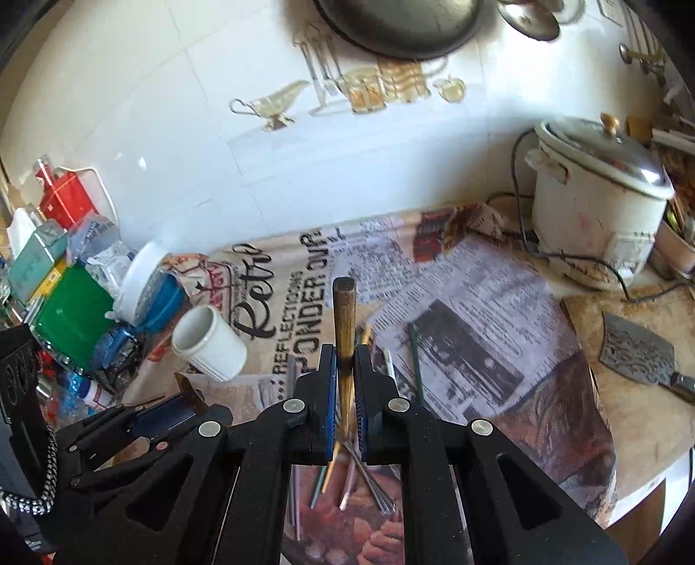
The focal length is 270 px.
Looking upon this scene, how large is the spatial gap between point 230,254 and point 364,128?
1.159 ft

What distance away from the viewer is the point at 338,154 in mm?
401

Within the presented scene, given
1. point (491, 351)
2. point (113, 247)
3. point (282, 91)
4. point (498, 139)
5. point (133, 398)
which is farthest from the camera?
point (113, 247)

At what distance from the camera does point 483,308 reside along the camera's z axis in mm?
336

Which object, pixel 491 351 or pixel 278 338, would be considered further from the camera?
pixel 278 338

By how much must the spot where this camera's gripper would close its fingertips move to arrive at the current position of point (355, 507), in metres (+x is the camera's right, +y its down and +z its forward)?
(0.016, 0.197, 0.085)

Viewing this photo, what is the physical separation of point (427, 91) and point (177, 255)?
0.560 meters

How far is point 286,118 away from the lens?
356mm

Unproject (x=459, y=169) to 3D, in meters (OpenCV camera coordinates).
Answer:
(0.209, -0.206, 0.403)

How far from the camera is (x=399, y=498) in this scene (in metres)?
0.211

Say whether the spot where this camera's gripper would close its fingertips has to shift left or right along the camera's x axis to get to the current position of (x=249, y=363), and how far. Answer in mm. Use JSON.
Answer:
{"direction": "left", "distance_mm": 139}

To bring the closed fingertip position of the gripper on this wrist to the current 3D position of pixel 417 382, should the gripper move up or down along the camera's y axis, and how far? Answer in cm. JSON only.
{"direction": "down", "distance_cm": 7.7}

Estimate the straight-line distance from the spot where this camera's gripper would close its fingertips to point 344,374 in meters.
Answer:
0.016

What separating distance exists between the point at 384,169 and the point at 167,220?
0.462 meters

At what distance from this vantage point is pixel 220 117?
1.130ft

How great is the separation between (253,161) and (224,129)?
0.259ft

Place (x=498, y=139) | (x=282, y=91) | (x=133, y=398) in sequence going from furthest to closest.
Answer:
(x=133, y=398), (x=498, y=139), (x=282, y=91)

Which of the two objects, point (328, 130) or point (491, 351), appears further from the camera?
point (328, 130)

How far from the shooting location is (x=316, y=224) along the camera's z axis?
0.502m

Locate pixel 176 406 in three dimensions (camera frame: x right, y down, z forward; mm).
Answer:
(-106, 77, 139)

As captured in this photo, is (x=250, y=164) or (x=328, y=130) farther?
(x=250, y=164)

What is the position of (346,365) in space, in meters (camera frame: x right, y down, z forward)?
(0.003, 0.033, 0.112)

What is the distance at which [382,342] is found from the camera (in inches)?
13.87

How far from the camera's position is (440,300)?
367mm

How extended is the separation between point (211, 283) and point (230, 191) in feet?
0.725

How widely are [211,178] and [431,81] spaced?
0.412m

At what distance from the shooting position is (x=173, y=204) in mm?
459
